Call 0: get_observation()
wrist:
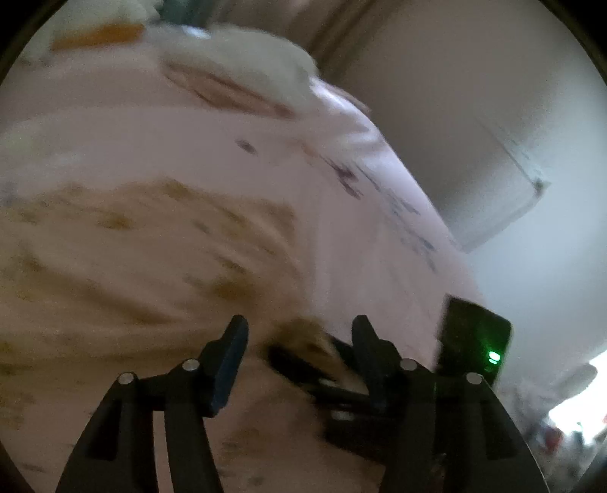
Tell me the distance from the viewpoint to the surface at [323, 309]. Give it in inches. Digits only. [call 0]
8.3
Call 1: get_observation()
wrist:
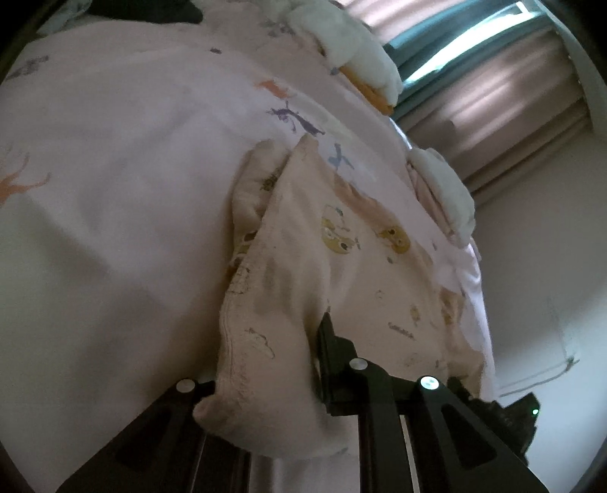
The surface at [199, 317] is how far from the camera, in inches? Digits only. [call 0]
5.8
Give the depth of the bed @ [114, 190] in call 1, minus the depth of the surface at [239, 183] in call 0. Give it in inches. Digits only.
-6.7
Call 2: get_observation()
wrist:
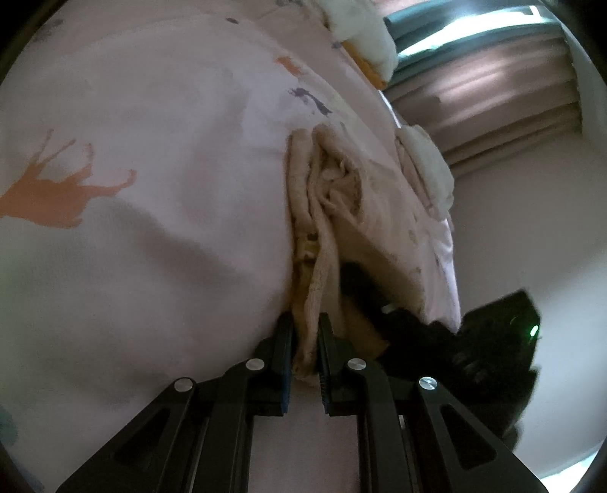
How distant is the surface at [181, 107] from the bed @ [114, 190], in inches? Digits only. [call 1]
4.0
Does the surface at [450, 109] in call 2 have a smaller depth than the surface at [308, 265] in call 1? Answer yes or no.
no
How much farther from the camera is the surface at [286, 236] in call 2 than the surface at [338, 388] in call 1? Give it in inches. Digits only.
2.9
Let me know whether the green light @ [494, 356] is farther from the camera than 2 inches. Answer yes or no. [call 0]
yes
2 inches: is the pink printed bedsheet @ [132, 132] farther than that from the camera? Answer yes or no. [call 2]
yes
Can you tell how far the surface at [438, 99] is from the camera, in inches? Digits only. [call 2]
39.9
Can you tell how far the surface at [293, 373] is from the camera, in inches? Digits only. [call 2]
4.2
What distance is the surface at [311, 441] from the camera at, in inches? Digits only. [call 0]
5.2
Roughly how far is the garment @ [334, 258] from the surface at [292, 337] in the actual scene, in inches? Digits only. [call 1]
2.7
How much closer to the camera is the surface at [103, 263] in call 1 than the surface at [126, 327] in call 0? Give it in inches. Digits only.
2.0
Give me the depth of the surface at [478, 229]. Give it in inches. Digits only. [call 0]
31.2
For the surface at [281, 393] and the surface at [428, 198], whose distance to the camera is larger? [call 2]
surface at [428, 198]
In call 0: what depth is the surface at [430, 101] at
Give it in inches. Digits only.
31.5
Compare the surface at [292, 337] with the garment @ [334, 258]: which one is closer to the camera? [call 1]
surface at [292, 337]
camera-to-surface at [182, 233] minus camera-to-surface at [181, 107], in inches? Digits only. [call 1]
-1.4
